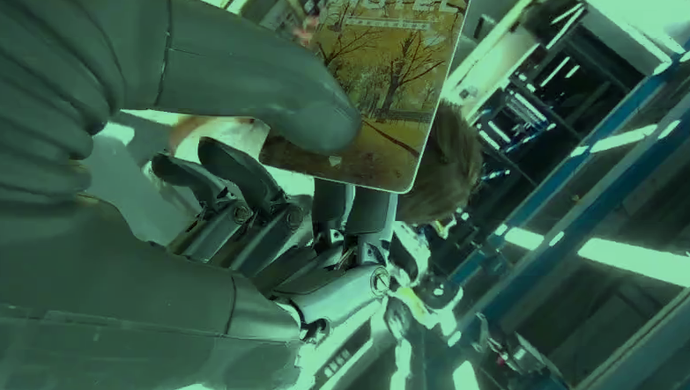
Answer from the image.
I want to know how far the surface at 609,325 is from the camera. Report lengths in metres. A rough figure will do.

2.8 metres

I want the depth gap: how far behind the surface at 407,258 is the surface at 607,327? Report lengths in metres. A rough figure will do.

0.9 metres

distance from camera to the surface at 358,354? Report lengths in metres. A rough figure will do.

5.5 metres

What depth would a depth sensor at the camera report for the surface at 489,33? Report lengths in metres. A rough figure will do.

2.4 metres

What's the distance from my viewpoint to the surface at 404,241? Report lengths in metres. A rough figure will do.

2.0 metres

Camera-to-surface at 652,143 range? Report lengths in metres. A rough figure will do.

3.3 metres

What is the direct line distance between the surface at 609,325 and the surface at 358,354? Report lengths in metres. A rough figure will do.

3.5 metres

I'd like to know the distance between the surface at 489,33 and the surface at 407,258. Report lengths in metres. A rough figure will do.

1.5 metres

